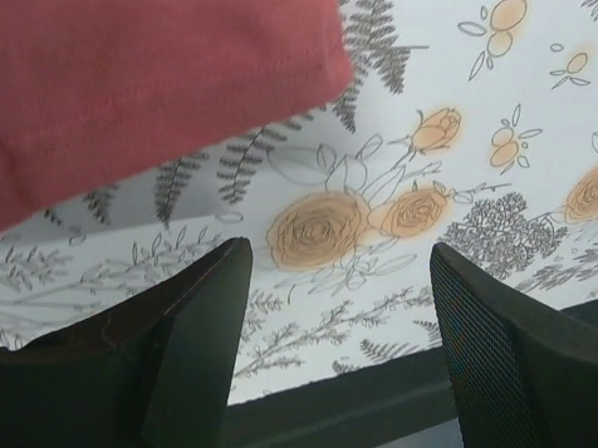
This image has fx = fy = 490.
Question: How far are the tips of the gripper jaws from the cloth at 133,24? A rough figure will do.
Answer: Approximately 8 cm.

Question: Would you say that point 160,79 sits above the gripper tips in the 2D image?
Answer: Yes.

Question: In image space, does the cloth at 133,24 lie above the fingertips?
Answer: Yes.

